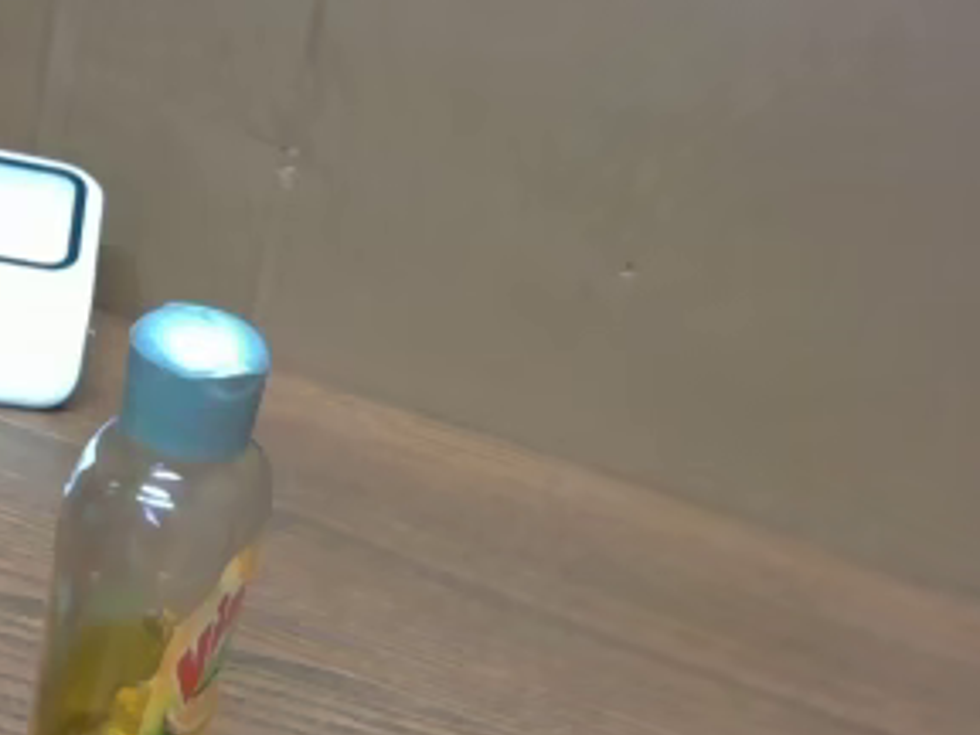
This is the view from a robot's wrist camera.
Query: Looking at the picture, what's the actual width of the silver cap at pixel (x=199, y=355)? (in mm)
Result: 28 mm
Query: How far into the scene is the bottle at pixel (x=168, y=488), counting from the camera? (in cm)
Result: 23.9 cm
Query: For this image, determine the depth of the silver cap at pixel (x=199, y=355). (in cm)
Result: 23.4 cm
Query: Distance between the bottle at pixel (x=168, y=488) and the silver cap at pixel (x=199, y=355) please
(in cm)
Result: 3.0 cm
